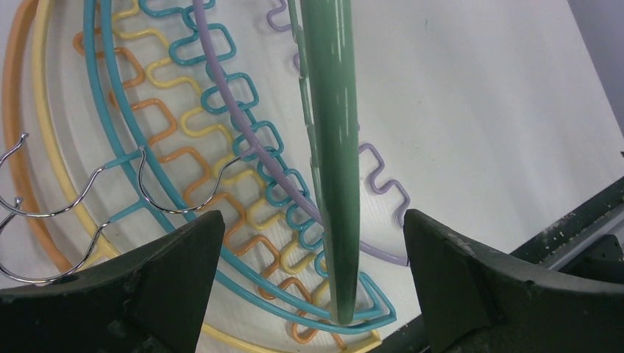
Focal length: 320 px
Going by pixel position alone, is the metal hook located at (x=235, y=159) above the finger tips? Yes.
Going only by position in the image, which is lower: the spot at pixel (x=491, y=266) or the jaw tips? The spot at pixel (x=491, y=266) is lower in the image.
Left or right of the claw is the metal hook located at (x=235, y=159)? Left!
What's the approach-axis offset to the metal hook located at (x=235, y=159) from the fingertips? Looks like 0.103 meters.
